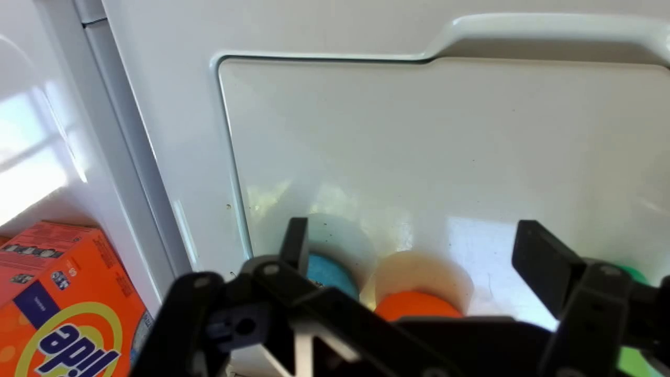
Can you tell me whether the point at (x=147, y=200) or the spot seen at (x=416, y=304) is closer to the camera? the spot seen at (x=416, y=304)
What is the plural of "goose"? The plural of "goose" is "geese".
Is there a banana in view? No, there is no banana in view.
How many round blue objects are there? There is one round blue object.
What is the distance between the camera and the spot seen at (x=331, y=274) (millimeters)? about 377 mm
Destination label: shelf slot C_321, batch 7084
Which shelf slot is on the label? The shelf slot is C_321.
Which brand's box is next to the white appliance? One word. Tide
